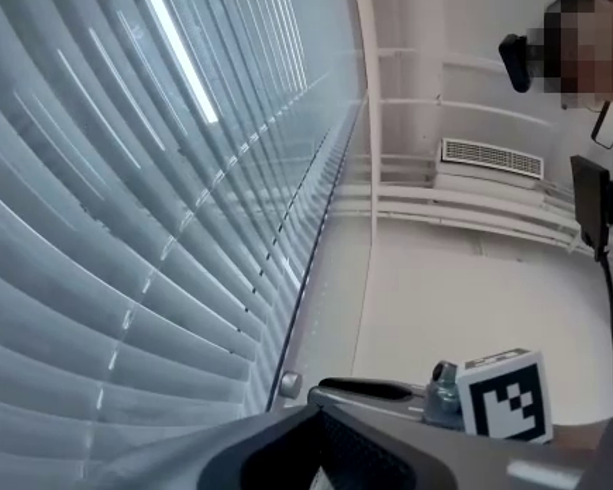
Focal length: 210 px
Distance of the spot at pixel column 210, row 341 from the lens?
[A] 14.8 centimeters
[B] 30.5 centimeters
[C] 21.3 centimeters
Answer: [A] 14.8 centimeters
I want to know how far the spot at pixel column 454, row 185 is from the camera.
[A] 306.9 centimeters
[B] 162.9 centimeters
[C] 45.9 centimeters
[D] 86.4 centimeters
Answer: [B] 162.9 centimeters
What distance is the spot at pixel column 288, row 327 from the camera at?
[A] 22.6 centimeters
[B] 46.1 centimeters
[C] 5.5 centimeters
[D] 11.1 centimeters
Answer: [A] 22.6 centimeters
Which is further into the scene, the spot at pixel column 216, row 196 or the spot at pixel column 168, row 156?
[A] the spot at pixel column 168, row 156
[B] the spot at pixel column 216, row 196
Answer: [B] the spot at pixel column 216, row 196
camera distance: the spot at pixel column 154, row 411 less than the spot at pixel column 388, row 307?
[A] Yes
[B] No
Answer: [A] Yes
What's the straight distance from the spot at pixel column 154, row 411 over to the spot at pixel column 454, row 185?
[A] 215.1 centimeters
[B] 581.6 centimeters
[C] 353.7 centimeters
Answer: [A] 215.1 centimeters
